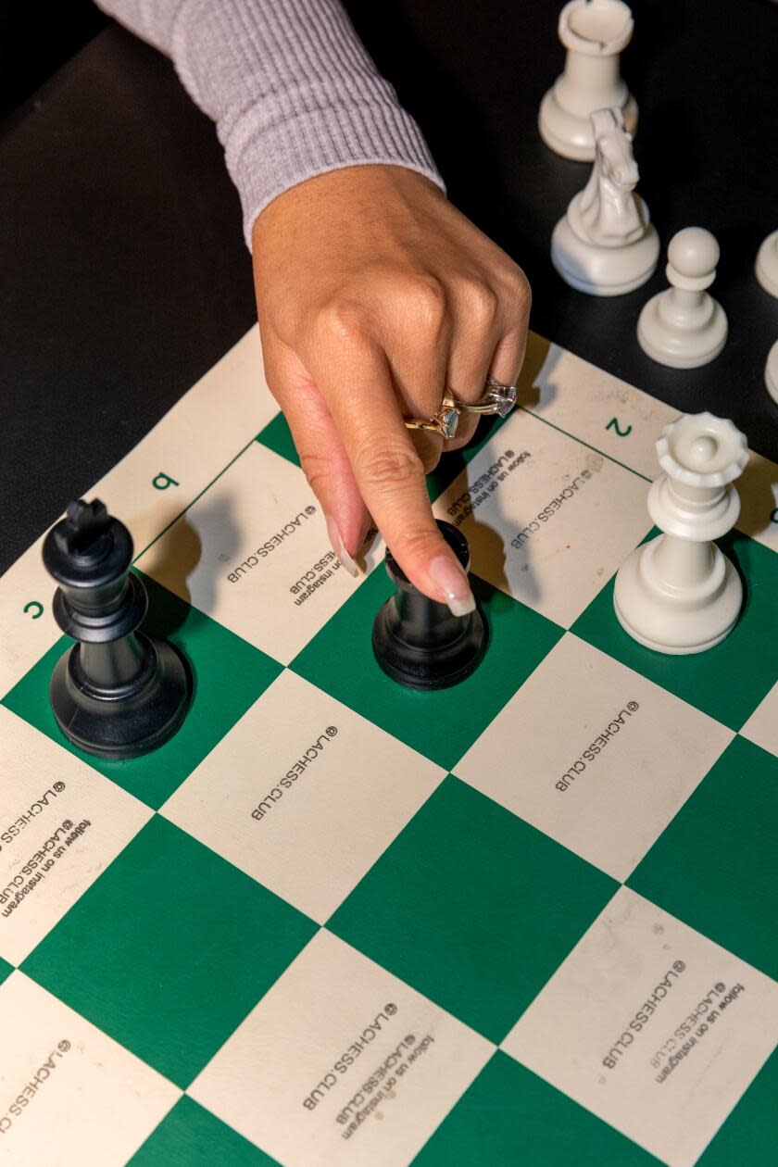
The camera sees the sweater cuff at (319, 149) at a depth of 64 cm.
